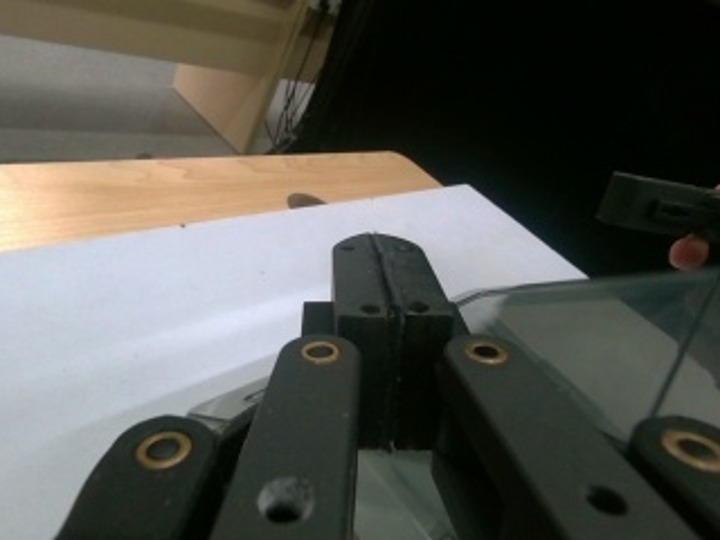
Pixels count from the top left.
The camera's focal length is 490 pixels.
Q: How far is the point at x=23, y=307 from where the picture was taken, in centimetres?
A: ~20.0 cm
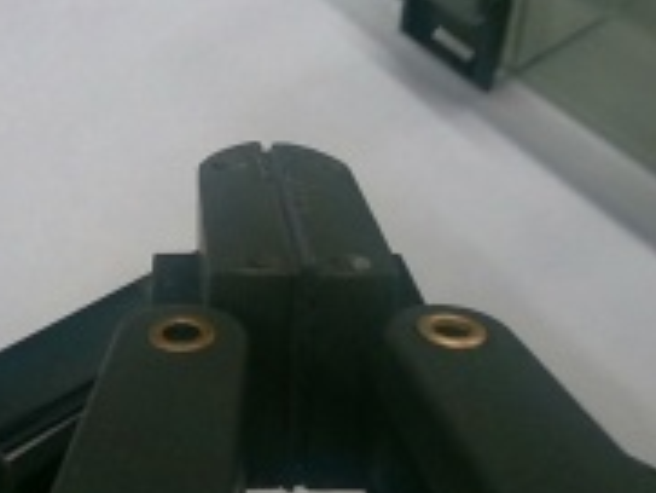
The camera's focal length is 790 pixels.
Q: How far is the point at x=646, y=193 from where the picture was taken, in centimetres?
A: ~16.5 cm
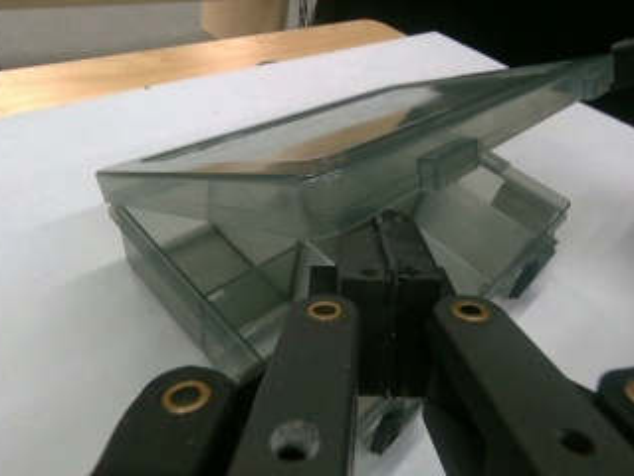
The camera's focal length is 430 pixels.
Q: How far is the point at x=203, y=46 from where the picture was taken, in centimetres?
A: ~44.2 cm
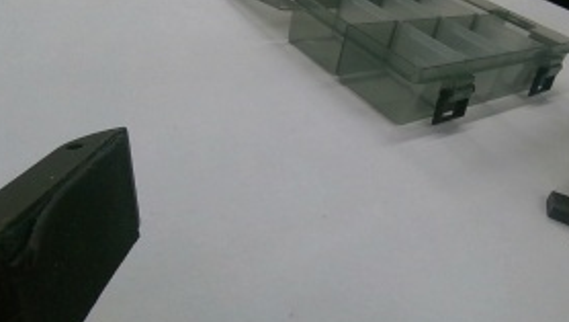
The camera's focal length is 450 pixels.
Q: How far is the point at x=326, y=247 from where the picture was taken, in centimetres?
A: ~18.8 cm
